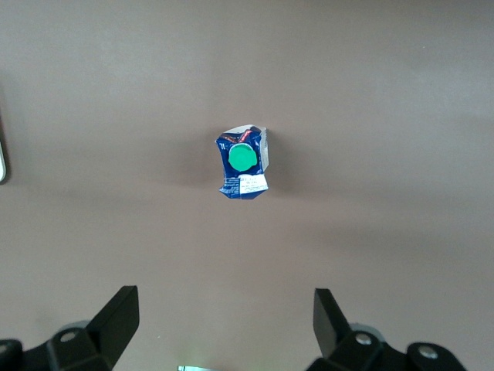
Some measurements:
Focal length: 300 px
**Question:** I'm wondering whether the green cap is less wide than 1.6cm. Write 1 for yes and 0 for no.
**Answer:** 0

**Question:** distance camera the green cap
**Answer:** 36.7cm

